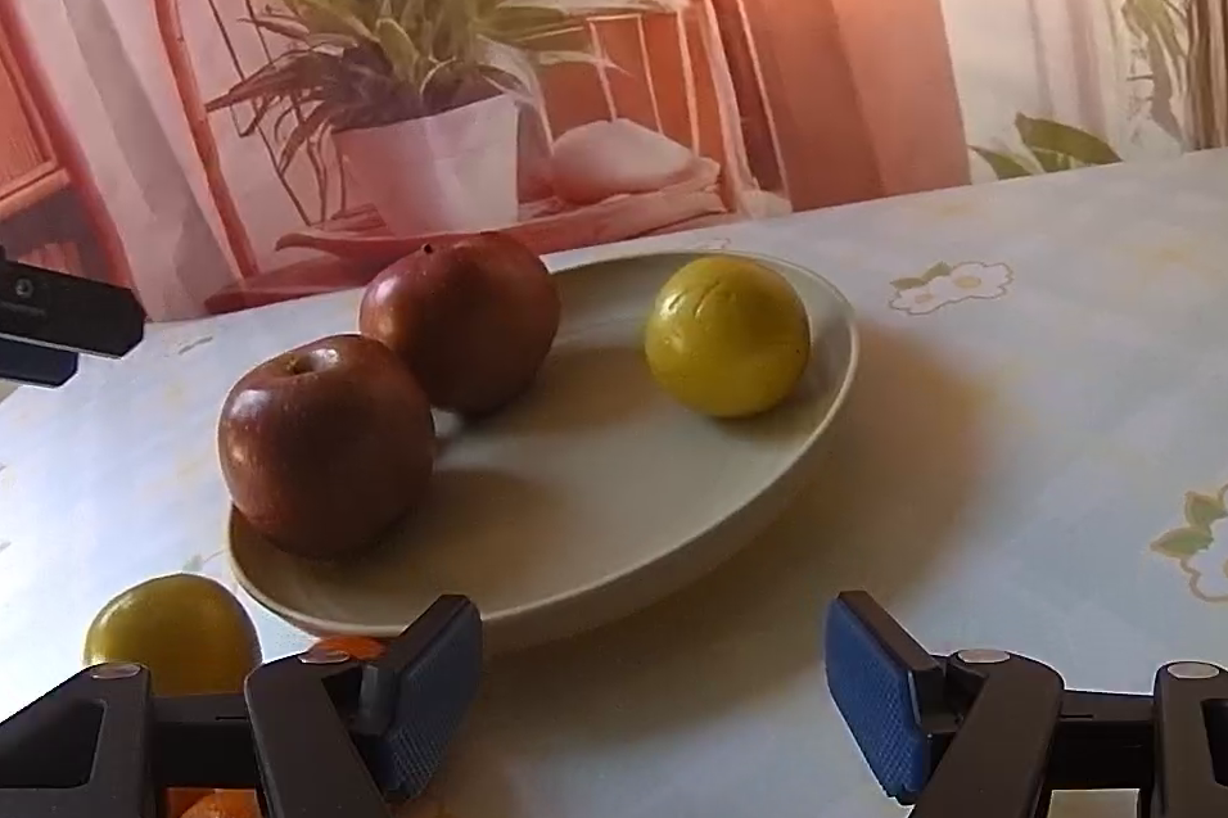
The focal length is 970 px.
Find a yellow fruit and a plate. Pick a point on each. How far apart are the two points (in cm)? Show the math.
Yellow fruit: pixel (728, 331), depth ≈ 26.6 cm
Plate: pixel (585, 500), depth ≈ 27.3 cm
Offset in the image plane ≈ 6.2 cm
Depth offset = 27.3 − 26.6 = 0.7 cm
Total distance = √(offset in the image plane² + depth offset²) = √(6.2² + 0.7²) = 6.2 cm
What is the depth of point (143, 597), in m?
0.212
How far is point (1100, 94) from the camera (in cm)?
49.5
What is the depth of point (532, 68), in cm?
55.8
